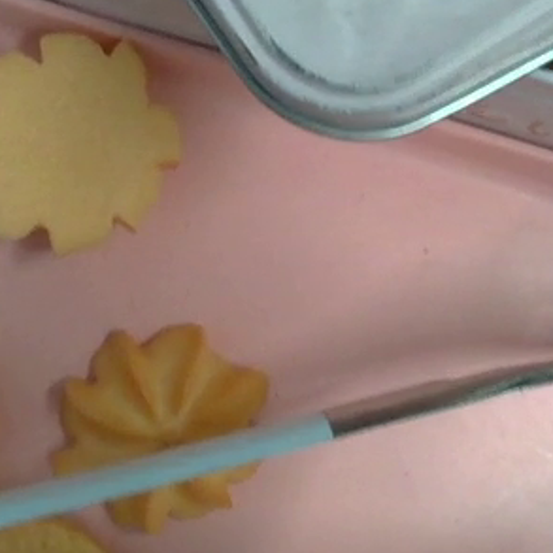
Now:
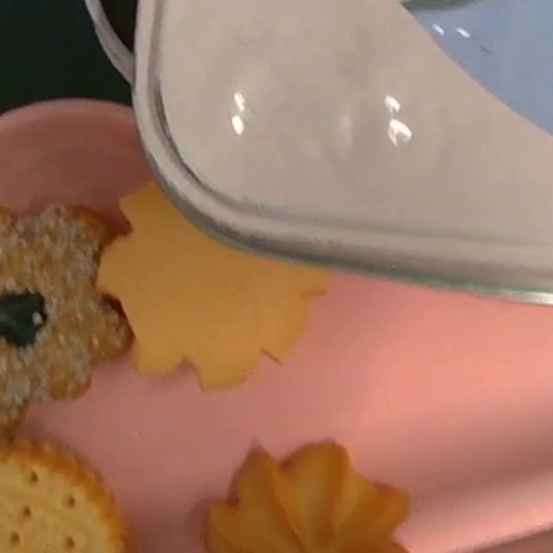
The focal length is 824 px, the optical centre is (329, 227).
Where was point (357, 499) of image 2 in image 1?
[212, 375]
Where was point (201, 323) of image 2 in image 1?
[55, 189]
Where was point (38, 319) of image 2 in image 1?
out of view
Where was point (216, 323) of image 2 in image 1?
[70, 190]
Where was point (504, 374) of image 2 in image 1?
[362, 261]
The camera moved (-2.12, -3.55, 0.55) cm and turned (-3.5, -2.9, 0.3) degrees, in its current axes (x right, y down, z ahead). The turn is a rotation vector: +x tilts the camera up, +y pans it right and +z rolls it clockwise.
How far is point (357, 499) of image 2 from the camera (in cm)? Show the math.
Match in image 1: (212, 375)
Lens distortion: small
Corrected for the turn = (212, 375) rotated by (3.5, 2.9, -0.3) degrees = (256, 323)
Parallax in y = 323 - 499 = -176 px
Pixels from centre = 323 - 227 = 96 px
Depth = (focal length · move down - pixels from centre · move ahead) / parallax = (824 · (-3.55) - 96 · 0.55) / (-176) = (-2925.2 - 52.8) / (-176) = -2978 / (-176) = 16.9 cm
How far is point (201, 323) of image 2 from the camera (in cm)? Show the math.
Match in image 1: (55, 189)
Lens distortion: small
Corrected for the turn = (55, 189) rotated by (3.5, 2.9, -0.3) degrees = (99, 141)
Parallax in y = 141 - 323 = -182 px
Pixels from centre = 141 - 227 = -86 px
Depth = (focal length · move down - pixels from centre · move ahead) / parallax = (824 · (-3.55) - (-86) · 0.55) / (-182) = (-2925.2 - (-47.3)) / (-182) = -2877.9 / (-182) = 15.8 cm
